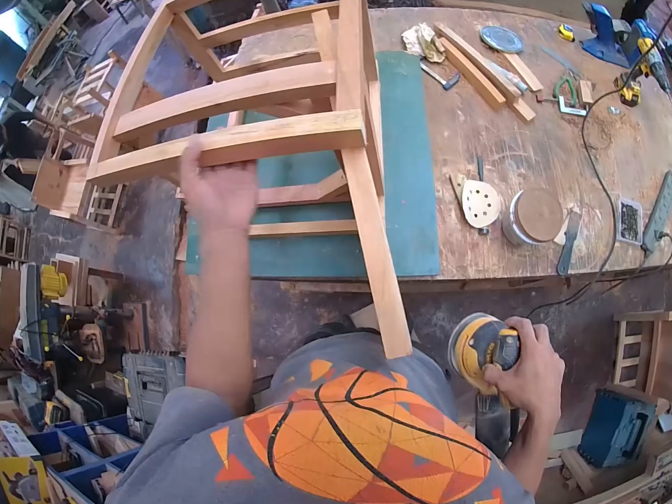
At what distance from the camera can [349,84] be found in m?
0.301

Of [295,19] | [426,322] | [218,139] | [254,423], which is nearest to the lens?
[254,423]

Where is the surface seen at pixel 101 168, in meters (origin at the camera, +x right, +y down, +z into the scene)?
(-0.359, -0.118, 0.368)

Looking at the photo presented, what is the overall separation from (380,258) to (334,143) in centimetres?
13.7

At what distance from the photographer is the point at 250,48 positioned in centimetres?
97.5

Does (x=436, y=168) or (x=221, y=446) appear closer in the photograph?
(x=221, y=446)

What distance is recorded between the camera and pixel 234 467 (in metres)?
0.178

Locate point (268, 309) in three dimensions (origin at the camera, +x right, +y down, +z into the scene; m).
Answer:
(-0.398, 0.340, 1.806)

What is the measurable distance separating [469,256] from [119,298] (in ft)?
8.005

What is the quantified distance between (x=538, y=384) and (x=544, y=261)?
0.472 m

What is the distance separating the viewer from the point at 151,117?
0.370m

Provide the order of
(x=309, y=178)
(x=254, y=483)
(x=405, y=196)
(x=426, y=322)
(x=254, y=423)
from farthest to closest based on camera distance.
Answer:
1. (x=426, y=322)
2. (x=309, y=178)
3. (x=405, y=196)
4. (x=254, y=423)
5. (x=254, y=483)

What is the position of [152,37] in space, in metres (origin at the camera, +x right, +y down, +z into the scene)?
(-0.369, -0.402, 0.427)

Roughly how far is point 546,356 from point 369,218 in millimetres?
298

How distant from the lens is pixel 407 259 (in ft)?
2.293

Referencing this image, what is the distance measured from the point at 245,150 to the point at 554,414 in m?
0.513

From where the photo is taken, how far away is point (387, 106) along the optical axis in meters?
0.770

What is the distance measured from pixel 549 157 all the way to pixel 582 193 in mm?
140

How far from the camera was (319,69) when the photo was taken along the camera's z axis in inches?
13.13

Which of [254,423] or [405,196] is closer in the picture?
[254,423]

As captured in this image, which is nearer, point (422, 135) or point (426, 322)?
point (422, 135)

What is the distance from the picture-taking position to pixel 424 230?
0.703 m

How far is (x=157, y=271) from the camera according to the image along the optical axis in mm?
1989
